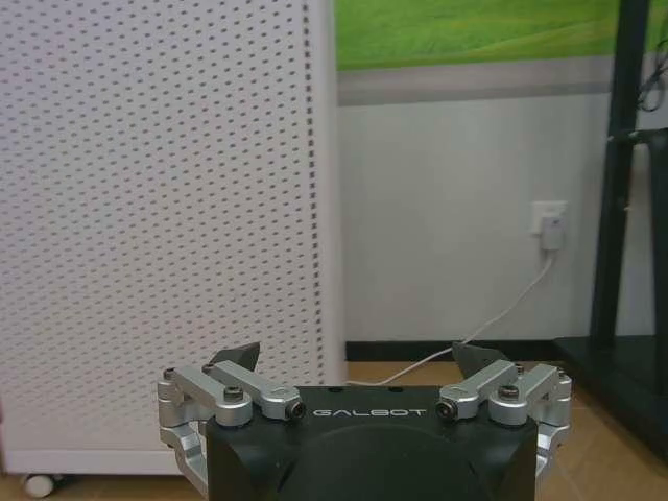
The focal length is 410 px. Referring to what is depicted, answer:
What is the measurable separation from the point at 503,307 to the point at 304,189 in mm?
756

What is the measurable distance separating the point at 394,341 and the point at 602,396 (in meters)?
0.483

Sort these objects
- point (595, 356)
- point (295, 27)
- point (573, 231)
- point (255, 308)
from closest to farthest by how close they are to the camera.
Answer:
point (295, 27)
point (255, 308)
point (595, 356)
point (573, 231)

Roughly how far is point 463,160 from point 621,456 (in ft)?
2.265

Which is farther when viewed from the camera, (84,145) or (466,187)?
(466,187)

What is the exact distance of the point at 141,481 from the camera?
28.05 inches

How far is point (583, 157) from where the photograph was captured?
99.7 cm

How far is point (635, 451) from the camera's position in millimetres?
734

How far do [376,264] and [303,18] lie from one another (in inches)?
26.58

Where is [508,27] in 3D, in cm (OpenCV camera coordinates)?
(40.3, -53.6, 95.2)

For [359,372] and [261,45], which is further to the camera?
[359,372]

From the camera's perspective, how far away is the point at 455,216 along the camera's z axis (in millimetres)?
1046

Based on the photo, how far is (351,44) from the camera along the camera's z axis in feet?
3.219

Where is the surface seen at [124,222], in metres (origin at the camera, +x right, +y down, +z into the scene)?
(-0.291, -0.046, 0.562)

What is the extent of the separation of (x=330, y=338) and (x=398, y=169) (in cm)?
57.6

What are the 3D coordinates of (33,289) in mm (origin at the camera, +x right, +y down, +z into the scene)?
(-439, 48, 589)

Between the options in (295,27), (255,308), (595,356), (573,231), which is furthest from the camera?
(573,231)

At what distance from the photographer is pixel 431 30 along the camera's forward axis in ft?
3.163

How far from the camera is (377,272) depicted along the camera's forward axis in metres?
1.088

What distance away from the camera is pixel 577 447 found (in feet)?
2.478

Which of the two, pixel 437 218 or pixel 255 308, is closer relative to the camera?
pixel 255 308

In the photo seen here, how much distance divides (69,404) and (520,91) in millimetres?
1114

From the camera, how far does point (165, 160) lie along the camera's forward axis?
54.2cm
